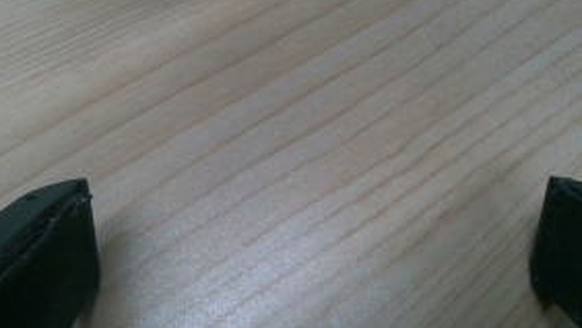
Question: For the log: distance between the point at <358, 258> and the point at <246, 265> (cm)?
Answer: about 2.7 cm

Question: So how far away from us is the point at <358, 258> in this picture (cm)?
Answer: about 10.7 cm

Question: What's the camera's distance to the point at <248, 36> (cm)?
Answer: about 13.5 cm

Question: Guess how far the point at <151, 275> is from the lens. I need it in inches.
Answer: about 4.0 in

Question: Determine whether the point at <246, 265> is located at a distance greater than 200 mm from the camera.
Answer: no

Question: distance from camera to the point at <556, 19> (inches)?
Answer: about 5.8 in

